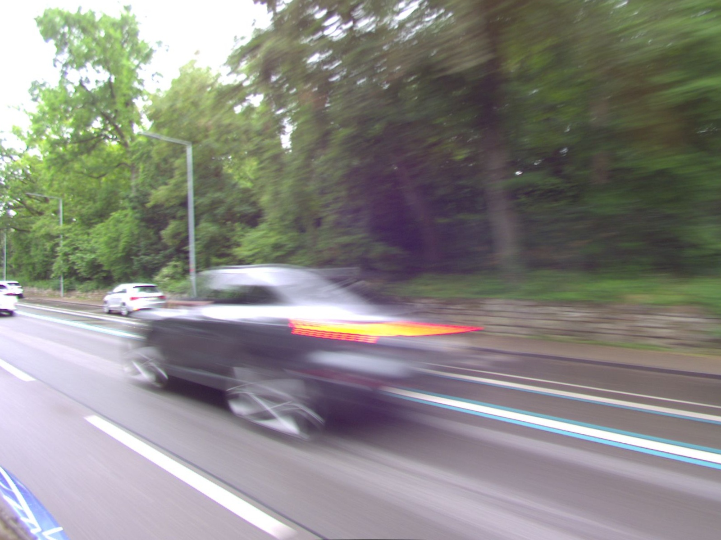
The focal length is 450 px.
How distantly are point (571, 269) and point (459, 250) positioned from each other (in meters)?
5.09

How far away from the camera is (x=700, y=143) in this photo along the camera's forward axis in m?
9.48

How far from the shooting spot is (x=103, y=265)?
107 ft

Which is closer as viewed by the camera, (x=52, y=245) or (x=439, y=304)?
(x=439, y=304)

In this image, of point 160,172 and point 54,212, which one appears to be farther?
point 54,212

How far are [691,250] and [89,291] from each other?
3764 cm

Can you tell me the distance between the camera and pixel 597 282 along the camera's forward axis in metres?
11.2

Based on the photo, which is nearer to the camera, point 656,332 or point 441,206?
point 656,332

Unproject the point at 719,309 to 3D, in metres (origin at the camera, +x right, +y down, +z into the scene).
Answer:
(7.20, 0.76, 8.80)

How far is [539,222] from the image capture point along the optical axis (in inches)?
669

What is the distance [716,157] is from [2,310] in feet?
76.5

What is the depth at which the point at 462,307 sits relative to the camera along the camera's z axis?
3346 millimetres

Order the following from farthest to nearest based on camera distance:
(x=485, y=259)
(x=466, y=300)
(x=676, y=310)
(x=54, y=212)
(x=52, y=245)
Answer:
(x=54, y=212) > (x=52, y=245) > (x=485, y=259) > (x=676, y=310) > (x=466, y=300)

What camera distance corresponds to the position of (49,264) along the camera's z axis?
4179 cm

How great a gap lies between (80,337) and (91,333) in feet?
2.92

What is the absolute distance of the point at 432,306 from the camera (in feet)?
11.3

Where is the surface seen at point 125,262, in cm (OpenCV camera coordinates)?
(-1528, -49, 2976)

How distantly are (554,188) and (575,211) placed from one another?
6.71 m

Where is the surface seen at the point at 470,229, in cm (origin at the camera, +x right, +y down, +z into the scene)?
(466, -168, 1892)

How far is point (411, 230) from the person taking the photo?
21905mm

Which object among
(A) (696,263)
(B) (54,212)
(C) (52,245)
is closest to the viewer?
(A) (696,263)

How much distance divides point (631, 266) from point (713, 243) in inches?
81.5

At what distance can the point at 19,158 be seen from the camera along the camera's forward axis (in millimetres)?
48087
